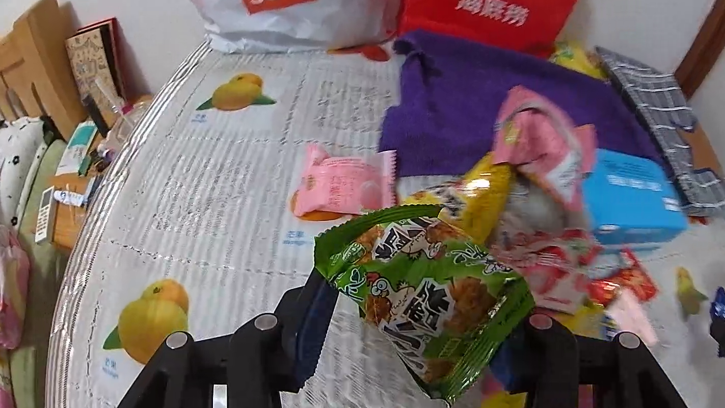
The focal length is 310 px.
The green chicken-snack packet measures 1.6 in across.
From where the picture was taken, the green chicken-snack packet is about 3.4 in away.
